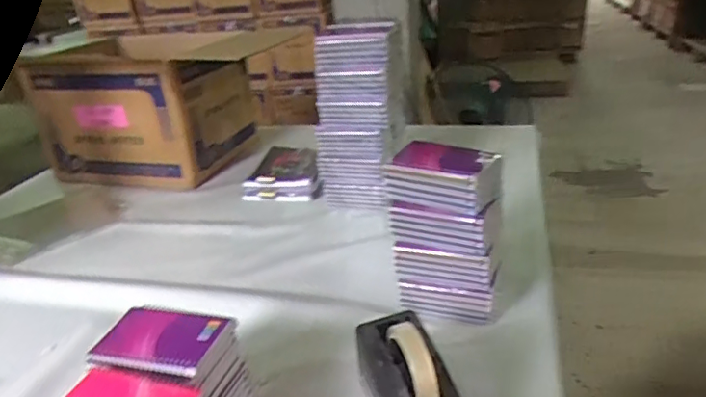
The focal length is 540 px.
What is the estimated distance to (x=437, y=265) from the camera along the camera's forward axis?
2.346 feet

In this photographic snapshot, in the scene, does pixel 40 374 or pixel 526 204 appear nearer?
pixel 40 374

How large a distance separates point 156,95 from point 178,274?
0.376m

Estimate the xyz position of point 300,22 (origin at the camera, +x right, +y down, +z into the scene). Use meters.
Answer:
(-0.188, -0.635, 1.965)

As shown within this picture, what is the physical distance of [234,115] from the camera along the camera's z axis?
1.279 m

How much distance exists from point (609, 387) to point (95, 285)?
141.8 centimetres

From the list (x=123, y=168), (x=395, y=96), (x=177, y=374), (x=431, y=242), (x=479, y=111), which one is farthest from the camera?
(x=479, y=111)

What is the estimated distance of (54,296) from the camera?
0.871 meters

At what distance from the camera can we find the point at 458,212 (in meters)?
0.666

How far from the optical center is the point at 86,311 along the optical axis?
2.734ft

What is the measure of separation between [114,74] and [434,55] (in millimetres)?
1966

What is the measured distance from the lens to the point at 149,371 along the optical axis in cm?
53.7

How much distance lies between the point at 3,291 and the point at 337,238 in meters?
0.558

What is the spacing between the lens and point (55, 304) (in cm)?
85.3

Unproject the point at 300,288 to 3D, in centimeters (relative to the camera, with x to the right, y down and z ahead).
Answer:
(-8.5, 14.7, 88.7)

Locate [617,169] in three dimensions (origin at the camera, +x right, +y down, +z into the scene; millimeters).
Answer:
(1311, -145, 2691)

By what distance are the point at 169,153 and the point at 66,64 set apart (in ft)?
0.911

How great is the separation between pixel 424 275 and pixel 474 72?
228.9 cm

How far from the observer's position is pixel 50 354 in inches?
30.11

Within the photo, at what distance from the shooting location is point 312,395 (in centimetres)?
65.9

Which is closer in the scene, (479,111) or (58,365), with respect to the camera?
(58,365)

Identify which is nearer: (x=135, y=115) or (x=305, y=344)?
(x=305, y=344)

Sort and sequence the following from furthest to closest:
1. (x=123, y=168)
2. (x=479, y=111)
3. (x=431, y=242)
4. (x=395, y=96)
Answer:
(x=479, y=111) → (x=123, y=168) → (x=395, y=96) → (x=431, y=242)
